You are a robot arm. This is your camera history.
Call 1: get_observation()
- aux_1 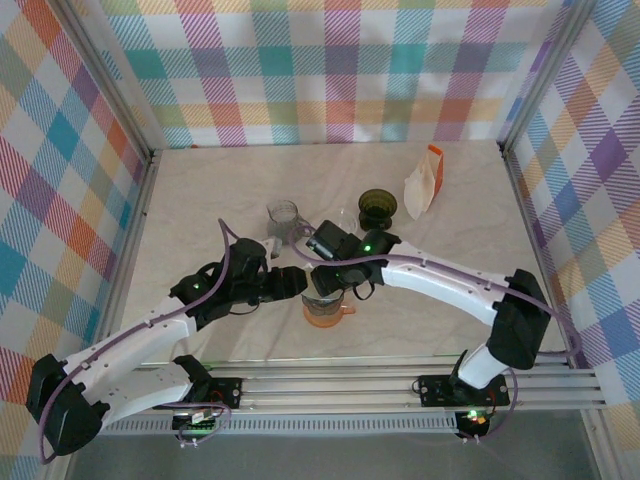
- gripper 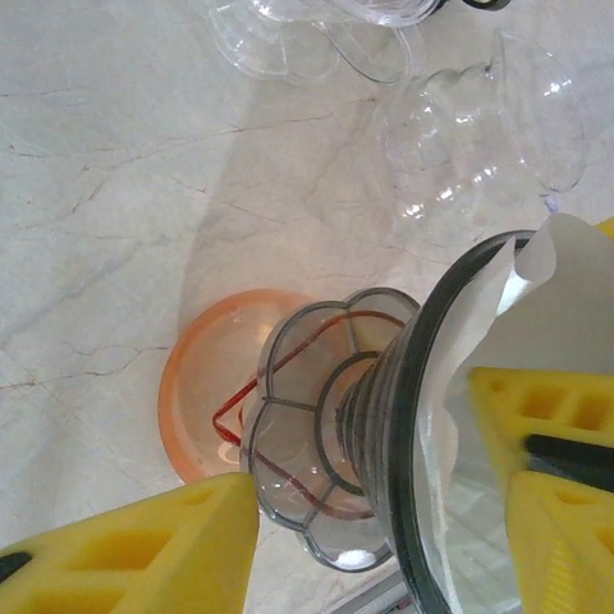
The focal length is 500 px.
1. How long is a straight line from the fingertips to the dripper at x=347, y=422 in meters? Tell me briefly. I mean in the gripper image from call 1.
About 0.060 metres straight-line.
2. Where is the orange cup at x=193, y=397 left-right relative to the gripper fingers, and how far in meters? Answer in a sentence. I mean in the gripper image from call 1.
It comes to 0.083 metres to the left.
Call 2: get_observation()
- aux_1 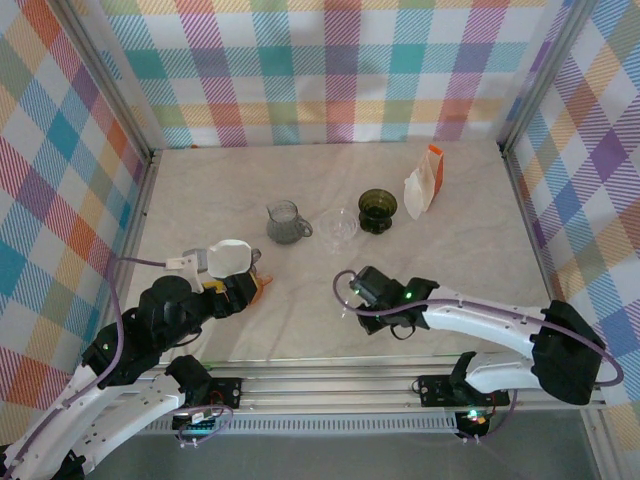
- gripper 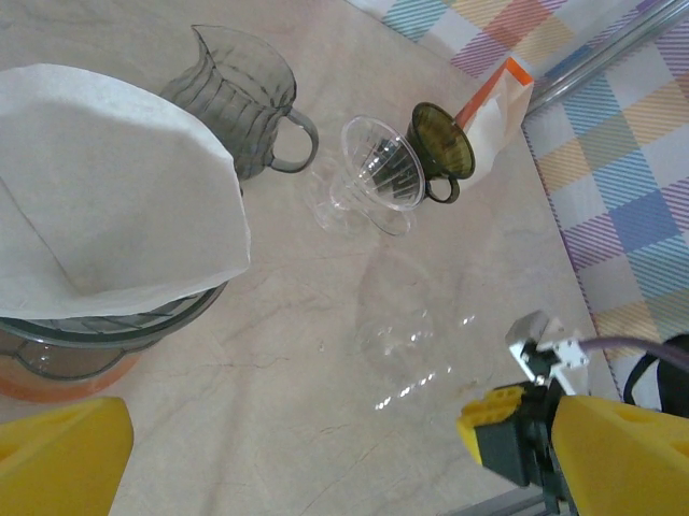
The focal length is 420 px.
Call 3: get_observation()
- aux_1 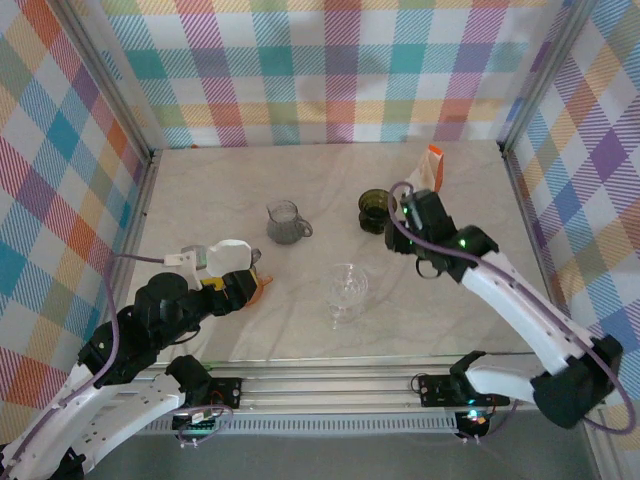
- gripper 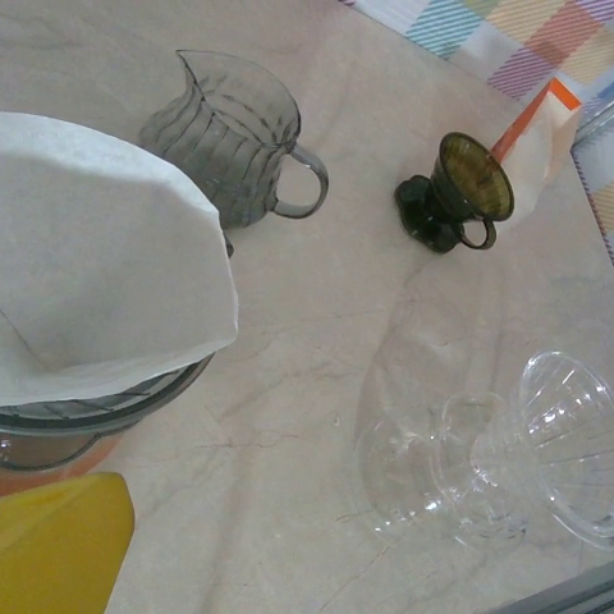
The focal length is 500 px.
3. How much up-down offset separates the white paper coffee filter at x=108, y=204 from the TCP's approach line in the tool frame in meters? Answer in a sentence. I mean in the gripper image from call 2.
Go 0.014 metres up.
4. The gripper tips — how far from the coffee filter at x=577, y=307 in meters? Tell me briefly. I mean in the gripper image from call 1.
My estimate: 0.069 metres.
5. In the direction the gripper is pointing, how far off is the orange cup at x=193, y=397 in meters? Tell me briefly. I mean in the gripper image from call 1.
Estimated 0.118 metres.
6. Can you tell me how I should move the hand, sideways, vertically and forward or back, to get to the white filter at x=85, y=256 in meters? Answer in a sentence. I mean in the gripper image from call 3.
Move 0.110 metres to the left, 0.008 metres up and 0.108 metres forward.
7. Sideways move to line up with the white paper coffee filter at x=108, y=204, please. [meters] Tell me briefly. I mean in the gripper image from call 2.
0.099 metres to the left, approximately.
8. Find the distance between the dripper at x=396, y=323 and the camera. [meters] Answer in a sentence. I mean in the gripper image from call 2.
The camera is 0.454 metres from the dripper at x=396, y=323.
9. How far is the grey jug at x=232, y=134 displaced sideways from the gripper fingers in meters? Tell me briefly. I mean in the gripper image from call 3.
0.094 metres to the left, approximately.
